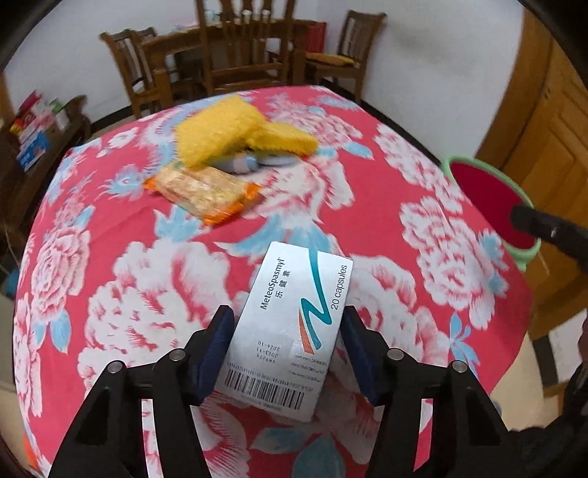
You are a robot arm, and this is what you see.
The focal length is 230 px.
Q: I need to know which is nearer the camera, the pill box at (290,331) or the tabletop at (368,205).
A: The pill box is in front.
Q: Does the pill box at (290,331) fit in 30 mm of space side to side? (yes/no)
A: No
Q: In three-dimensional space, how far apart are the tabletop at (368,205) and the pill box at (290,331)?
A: Around 13.5 cm, point to point.
